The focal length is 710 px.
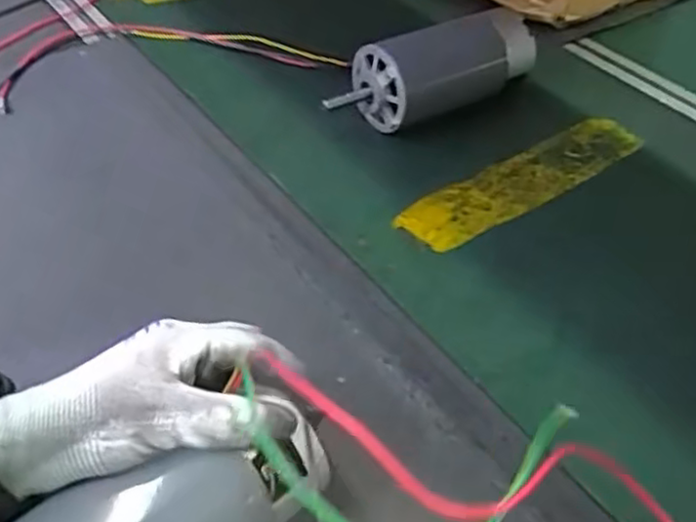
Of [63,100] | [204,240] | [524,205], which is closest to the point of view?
[204,240]

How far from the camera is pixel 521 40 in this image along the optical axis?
720mm

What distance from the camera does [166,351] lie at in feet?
1.12

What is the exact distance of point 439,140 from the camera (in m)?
0.68

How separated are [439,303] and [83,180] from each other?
337 millimetres

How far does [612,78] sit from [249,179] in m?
0.43

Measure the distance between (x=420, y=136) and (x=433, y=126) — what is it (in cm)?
1.9

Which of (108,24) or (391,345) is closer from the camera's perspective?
(391,345)

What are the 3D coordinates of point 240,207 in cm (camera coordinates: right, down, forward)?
(-8.8, -4.4, 58.1)

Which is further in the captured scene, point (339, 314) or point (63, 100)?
point (63, 100)

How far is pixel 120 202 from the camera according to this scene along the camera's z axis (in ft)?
1.99

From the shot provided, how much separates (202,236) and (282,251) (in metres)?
0.07

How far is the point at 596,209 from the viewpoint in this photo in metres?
0.60

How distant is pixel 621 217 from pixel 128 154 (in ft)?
1.41

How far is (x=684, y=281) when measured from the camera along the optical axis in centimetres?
57.3

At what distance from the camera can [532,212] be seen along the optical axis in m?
0.60

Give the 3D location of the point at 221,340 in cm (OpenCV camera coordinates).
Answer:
(-6.2, 3.9, 34.9)

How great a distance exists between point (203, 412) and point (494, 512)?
149 millimetres

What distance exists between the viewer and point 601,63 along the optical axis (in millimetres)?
803

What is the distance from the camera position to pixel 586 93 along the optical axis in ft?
2.42

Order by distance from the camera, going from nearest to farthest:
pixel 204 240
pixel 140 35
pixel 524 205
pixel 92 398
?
pixel 92 398 < pixel 204 240 < pixel 524 205 < pixel 140 35

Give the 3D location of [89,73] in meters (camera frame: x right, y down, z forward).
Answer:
(-0.264, -0.191, 0.729)

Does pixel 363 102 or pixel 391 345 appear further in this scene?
pixel 363 102
